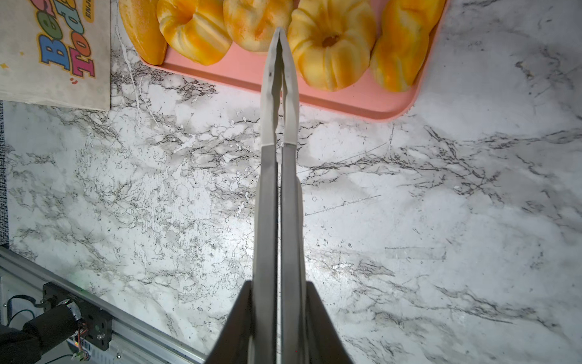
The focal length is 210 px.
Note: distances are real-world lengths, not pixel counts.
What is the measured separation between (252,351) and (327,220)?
192mm

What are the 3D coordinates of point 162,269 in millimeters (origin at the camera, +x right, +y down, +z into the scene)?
(-216, 137, 351)

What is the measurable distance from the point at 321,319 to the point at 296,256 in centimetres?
2.6

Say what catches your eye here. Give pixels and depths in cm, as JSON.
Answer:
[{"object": "white paper bag", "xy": [49, 46], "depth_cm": 25.5}, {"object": "pink tray", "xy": [347, 102], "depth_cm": 23.9}]

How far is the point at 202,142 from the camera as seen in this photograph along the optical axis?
11.78 inches

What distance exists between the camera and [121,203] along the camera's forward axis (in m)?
0.360

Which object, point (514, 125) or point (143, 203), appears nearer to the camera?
point (514, 125)

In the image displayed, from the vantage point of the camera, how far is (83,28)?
0.288 meters

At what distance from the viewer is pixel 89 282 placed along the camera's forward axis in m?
0.410

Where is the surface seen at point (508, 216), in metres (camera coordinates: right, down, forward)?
(0.209, 0.031, 0.217)

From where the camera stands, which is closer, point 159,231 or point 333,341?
point 333,341

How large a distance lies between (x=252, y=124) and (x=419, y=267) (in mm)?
251

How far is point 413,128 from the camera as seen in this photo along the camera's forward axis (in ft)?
0.747

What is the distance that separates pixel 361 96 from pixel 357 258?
6.92 inches

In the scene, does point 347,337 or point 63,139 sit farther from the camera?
point 63,139

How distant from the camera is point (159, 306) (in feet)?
1.186

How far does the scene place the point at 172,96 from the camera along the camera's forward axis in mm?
304

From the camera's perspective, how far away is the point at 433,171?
228mm
